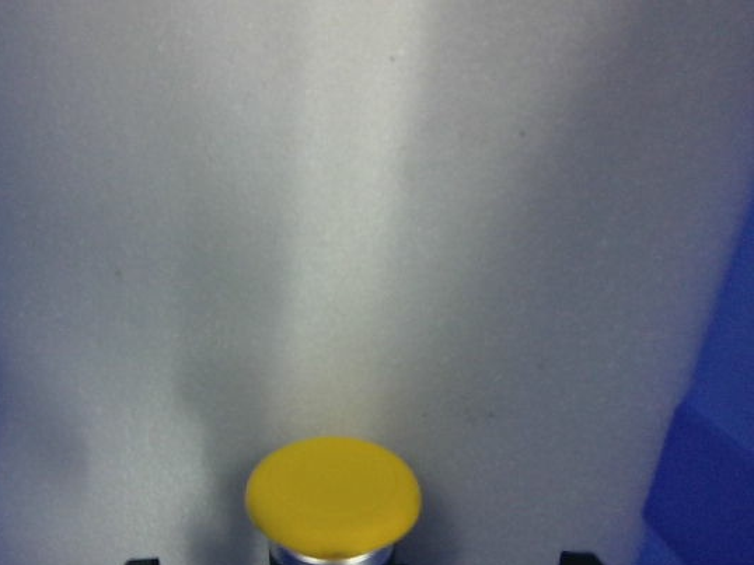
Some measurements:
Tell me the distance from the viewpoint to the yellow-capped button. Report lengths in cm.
14.3 centimeters
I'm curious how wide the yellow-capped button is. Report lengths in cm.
3.9 centimeters
